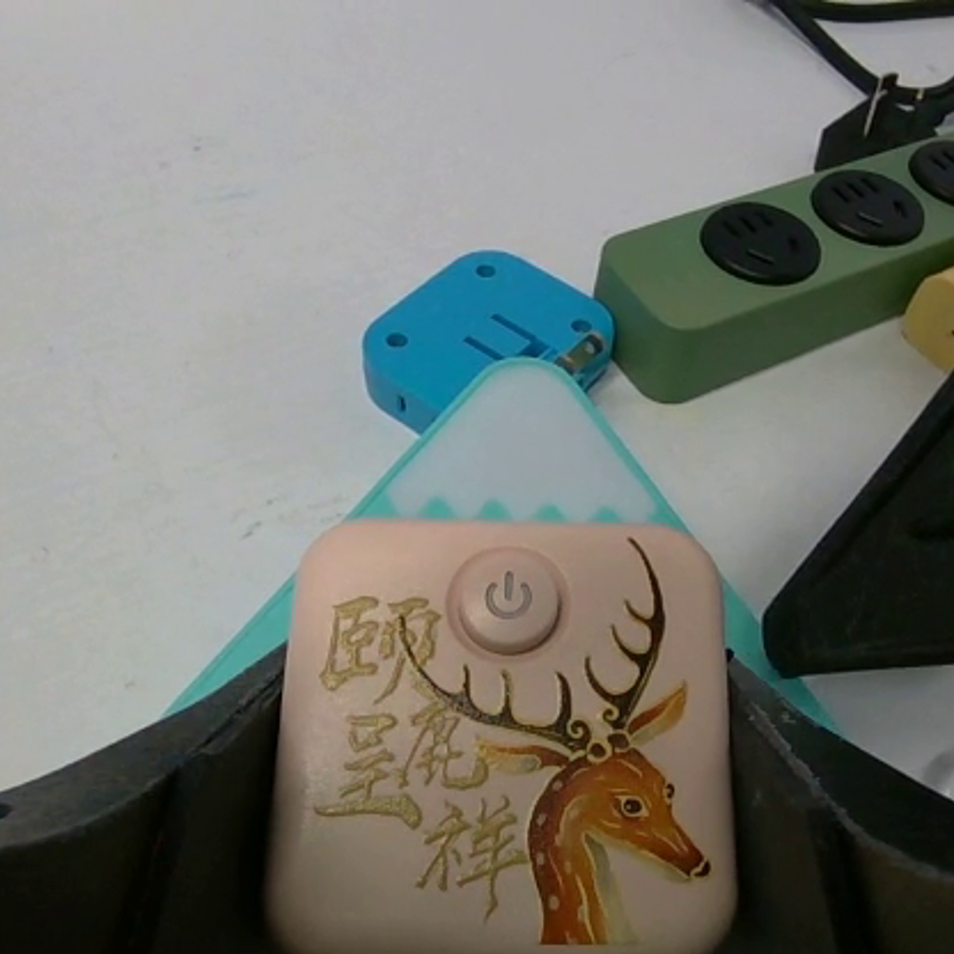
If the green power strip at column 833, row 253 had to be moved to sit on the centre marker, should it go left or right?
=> left
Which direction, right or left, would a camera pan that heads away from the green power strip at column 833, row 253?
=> left
